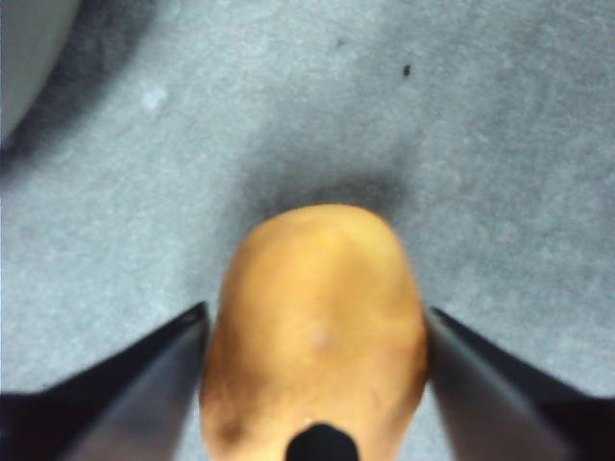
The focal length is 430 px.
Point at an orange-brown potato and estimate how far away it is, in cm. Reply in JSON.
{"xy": [319, 340], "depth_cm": 9.3}
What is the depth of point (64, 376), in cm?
16.2
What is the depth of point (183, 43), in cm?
14.9
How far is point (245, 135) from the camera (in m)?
0.152
